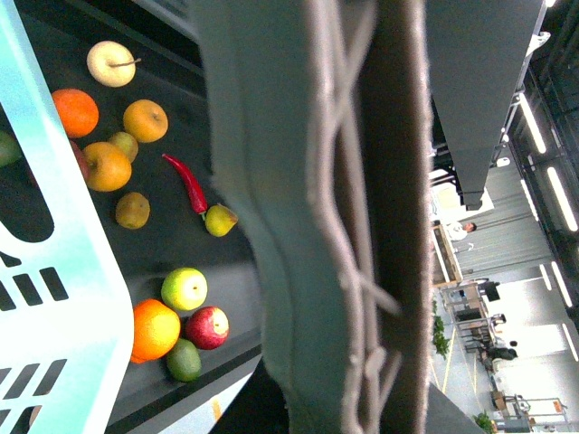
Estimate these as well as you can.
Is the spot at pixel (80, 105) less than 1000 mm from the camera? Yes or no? yes
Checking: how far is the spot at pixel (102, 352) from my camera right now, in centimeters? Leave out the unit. 21.4
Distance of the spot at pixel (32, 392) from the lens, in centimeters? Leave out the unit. 22.3
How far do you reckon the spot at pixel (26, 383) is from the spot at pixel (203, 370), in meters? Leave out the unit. 0.488
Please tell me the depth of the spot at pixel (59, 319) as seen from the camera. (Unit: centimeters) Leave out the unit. 23.2
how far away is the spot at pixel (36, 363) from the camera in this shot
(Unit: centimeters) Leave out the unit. 23.8
